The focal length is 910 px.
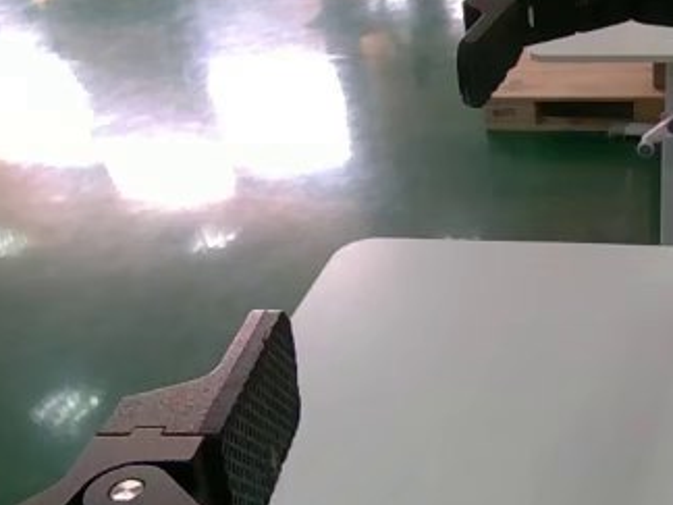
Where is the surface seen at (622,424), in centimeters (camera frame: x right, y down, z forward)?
(23.4, 14.2, 71.2)

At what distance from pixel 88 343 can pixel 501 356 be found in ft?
4.077

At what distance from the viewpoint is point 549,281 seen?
887 millimetres

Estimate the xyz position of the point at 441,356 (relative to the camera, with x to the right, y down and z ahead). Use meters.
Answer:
(0.096, 0.093, 0.807)

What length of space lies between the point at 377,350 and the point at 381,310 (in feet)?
0.190

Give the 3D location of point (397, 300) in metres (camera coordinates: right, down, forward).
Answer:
(0.062, 0.047, 0.880)

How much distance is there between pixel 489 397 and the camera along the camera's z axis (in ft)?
2.480

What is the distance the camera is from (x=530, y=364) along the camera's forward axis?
2.576 feet

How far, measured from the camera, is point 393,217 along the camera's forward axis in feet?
6.935

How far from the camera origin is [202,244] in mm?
2121

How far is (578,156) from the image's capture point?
2244 millimetres

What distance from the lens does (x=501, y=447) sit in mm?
705

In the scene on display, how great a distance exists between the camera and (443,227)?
202.9 cm

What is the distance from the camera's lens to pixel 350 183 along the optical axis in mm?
2275
